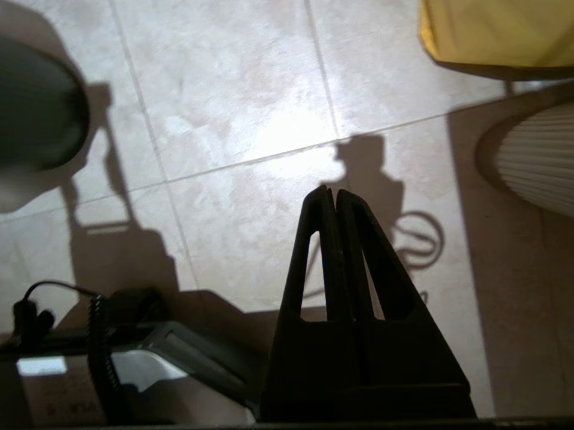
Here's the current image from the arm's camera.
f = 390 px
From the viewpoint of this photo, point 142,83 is 25.1 inches away.
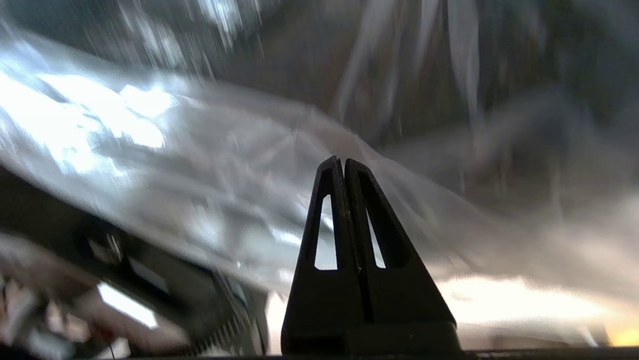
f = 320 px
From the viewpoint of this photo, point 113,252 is 11.7 inches away.
